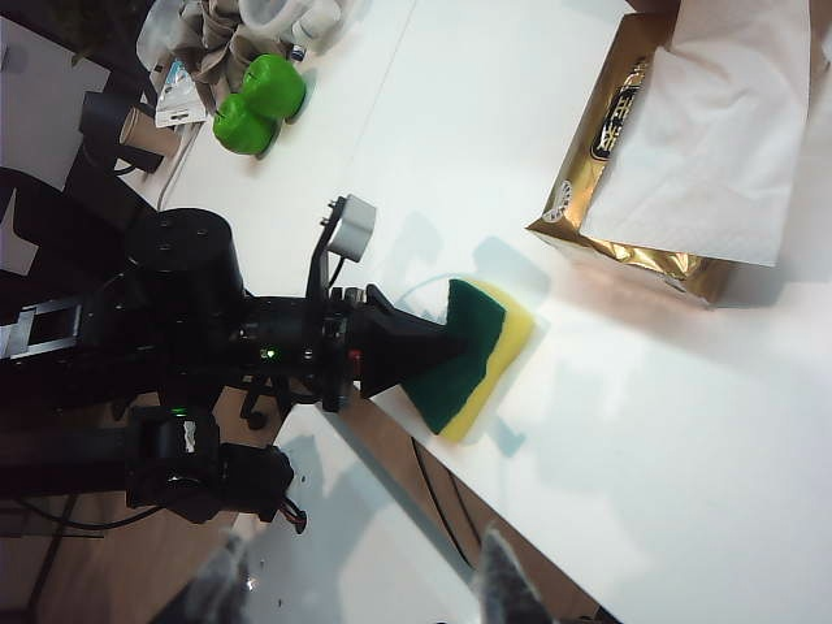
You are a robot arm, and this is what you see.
gripper lateral delta to the tissue pack ... 132mm right
fingertip-to-sponge distance ... 329mm
